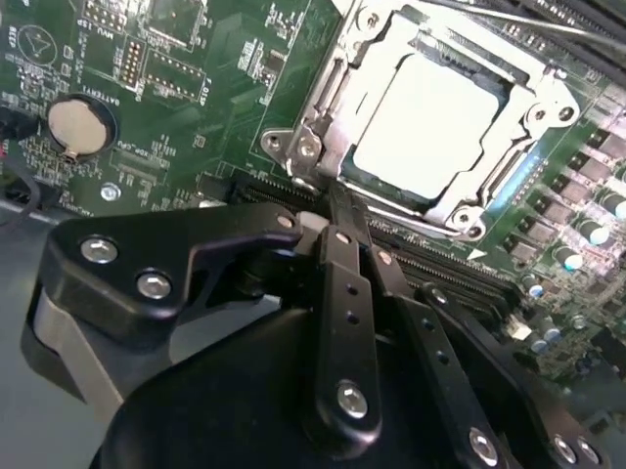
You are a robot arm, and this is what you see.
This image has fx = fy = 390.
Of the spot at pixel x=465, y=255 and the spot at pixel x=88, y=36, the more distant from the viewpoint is the spot at pixel x=465, y=255.
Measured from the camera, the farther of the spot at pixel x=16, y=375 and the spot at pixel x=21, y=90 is the spot at pixel x=16, y=375.
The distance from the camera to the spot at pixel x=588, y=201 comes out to 16.1 centimeters.
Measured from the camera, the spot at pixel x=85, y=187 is 15.5 centimeters away.
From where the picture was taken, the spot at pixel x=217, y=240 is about 8.9 centimeters away.
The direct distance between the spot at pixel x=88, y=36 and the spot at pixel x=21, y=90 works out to 3.3 centimeters.
